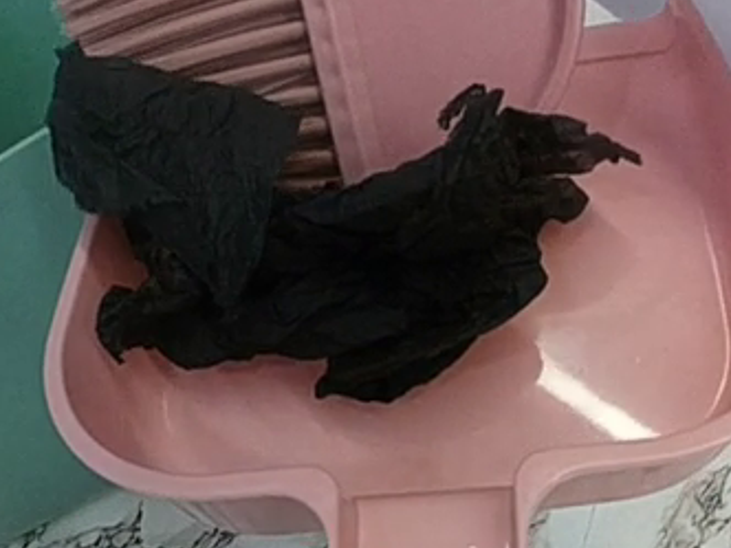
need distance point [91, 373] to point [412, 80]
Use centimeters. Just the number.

7.9

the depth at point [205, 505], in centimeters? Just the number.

10.3

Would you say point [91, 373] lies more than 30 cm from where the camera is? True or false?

false

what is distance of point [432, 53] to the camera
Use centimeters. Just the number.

13.5

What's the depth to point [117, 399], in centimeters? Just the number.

12.8

